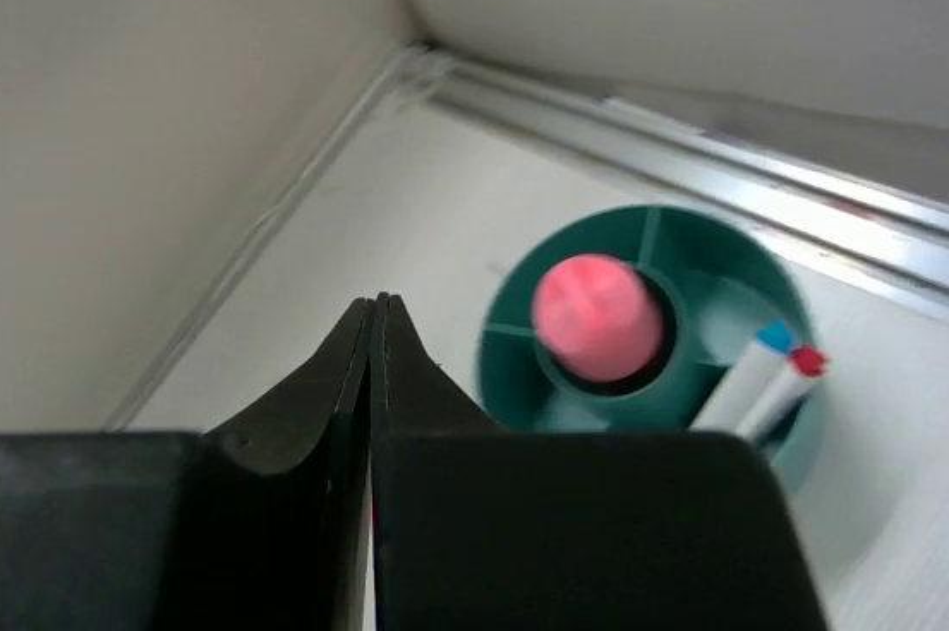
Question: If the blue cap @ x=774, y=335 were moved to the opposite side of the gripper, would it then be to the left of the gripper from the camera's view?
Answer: Yes.

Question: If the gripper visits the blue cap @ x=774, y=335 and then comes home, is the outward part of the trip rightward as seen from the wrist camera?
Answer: Yes.

